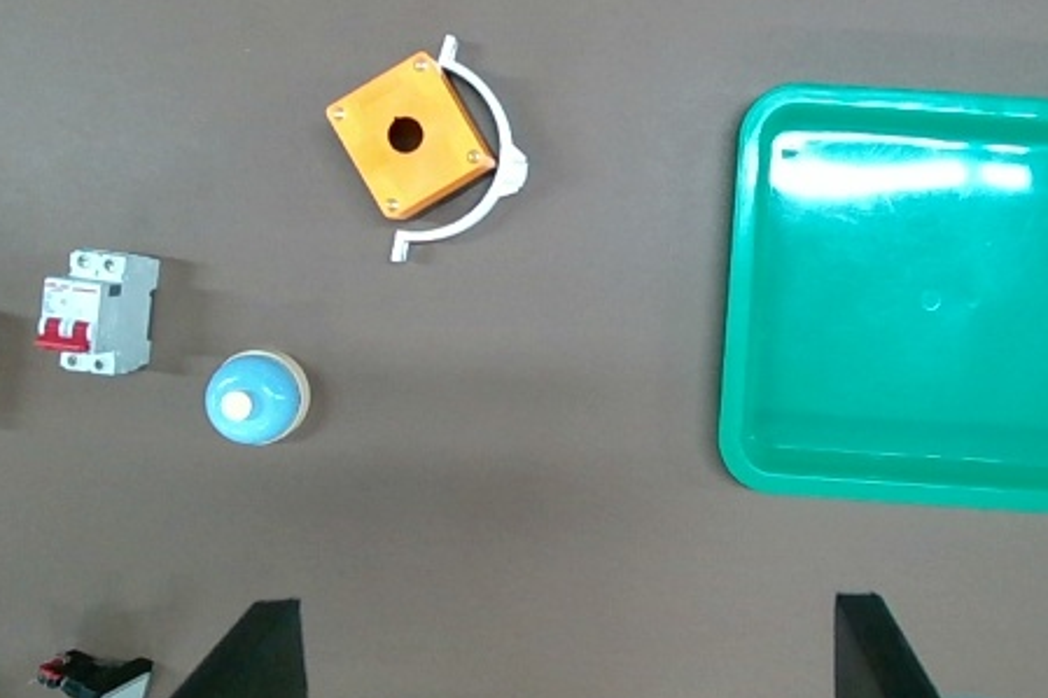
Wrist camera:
- How much jaw opening does the breaker @ (96, 309) require?
- About 6.5 cm, judging by the image.
- How far from the green tray @ (988, 292) is the breaker @ (96, 309)?
- 56.9 cm or so.
